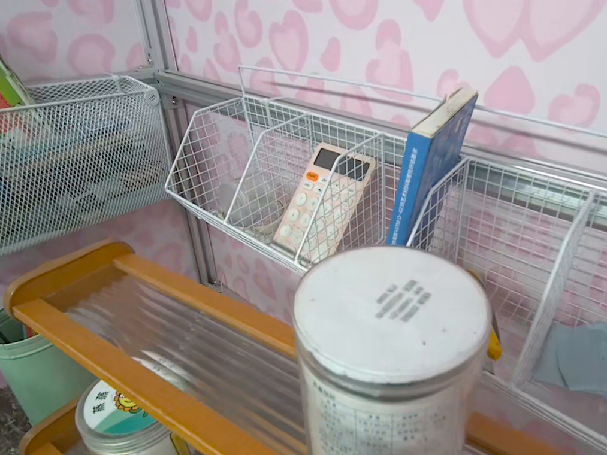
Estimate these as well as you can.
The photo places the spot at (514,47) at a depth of thirty-six centimetres.
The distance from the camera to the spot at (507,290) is forty-three centimetres.
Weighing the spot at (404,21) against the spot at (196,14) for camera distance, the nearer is the spot at (404,21).
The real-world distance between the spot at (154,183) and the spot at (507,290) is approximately fifty-seven centimetres.
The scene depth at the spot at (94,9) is seventy centimetres.
